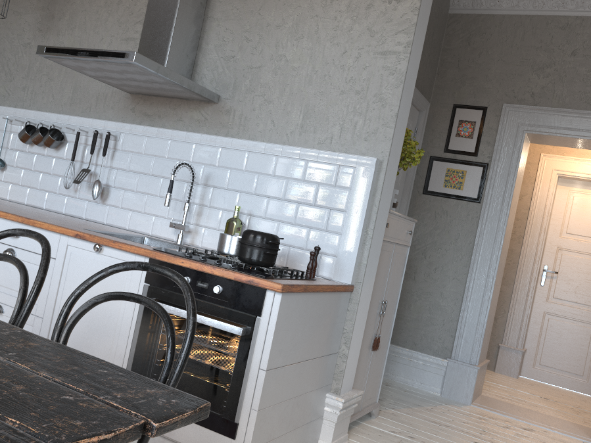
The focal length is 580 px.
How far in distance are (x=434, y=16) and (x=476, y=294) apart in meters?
2.24

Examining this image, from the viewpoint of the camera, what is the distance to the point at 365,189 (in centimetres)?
297

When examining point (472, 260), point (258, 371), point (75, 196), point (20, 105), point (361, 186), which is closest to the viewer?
point (258, 371)

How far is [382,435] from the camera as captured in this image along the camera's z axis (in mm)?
3382

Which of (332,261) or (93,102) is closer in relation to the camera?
(332,261)

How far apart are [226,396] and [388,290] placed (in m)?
1.45

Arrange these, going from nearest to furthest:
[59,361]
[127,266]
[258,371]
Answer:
[59,361] → [127,266] → [258,371]

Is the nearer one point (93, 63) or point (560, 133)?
point (93, 63)

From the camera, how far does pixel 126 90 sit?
371 centimetres

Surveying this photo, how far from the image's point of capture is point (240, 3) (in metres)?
3.50

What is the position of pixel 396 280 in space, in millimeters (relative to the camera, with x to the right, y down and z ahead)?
(634, 373, 3623)

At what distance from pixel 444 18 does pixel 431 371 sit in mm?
2938

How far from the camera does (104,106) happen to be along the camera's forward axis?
3.93 m

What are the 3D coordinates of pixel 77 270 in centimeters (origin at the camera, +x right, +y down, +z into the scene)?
(-106, 24, 286)

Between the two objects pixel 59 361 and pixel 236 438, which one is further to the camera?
pixel 236 438

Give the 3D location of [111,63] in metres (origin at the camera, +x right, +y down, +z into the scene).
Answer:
(-0.94, -0.81, 3.01)

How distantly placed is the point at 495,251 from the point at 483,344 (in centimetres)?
76

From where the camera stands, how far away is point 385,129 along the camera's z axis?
300 centimetres

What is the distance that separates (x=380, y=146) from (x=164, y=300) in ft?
4.35

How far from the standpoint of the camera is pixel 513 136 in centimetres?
458

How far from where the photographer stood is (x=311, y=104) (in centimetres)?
321

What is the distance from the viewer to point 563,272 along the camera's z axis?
241 inches

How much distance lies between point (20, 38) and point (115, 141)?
4.44 ft
